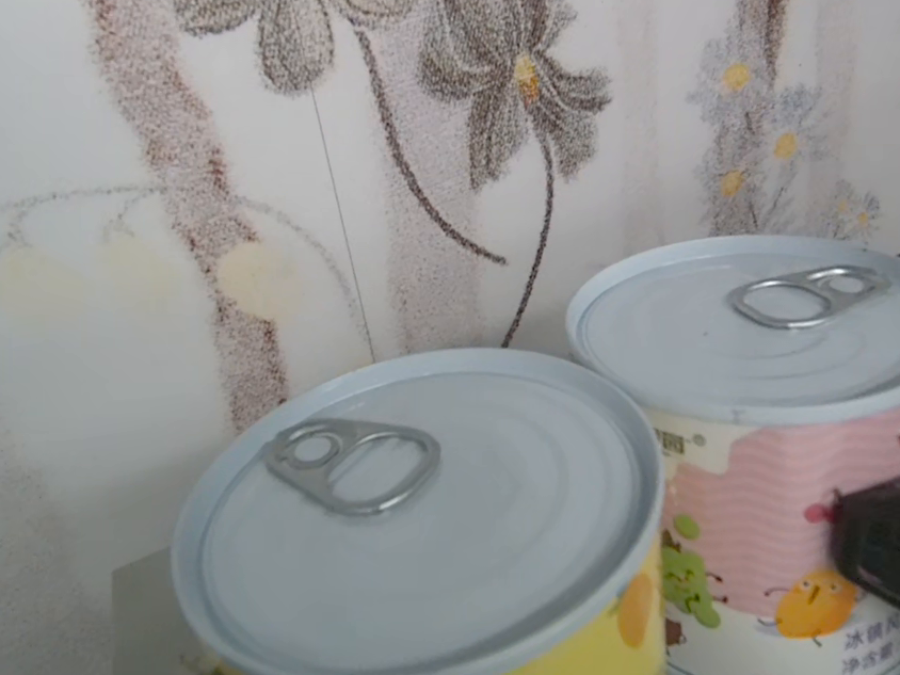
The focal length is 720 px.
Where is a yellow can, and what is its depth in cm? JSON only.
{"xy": [433, 619], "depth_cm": 8.9}
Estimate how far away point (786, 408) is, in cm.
11.4
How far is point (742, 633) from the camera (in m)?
0.132
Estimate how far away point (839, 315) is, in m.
0.141
